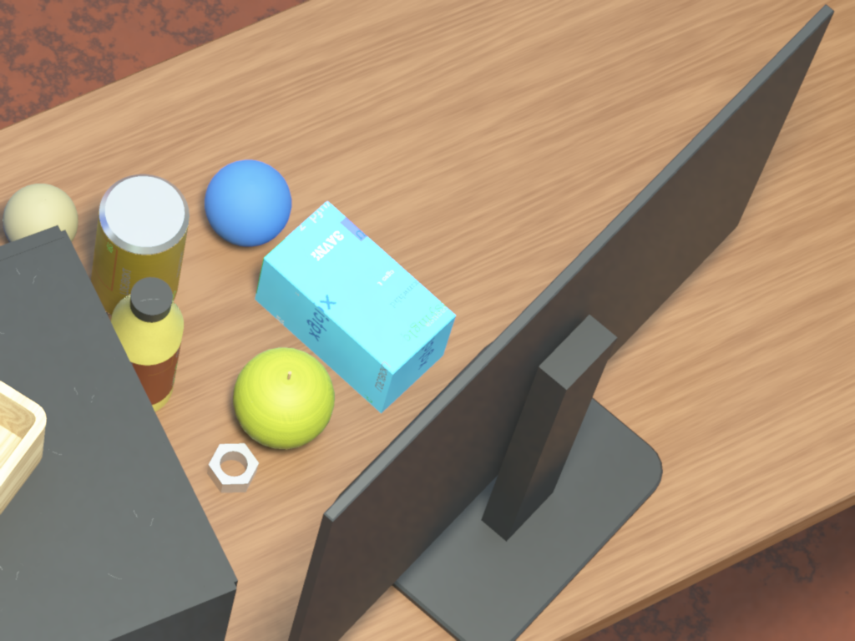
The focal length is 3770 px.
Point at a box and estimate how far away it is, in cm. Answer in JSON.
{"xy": [354, 306], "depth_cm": 279.6}
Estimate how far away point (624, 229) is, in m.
2.484
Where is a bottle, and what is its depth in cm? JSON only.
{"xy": [151, 336], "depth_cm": 271.0}
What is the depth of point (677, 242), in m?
2.685
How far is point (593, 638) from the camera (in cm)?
344.9
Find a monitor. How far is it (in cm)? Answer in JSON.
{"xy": [515, 415], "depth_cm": 262.7}
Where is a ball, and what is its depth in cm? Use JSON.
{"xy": [39, 212], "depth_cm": 281.3}
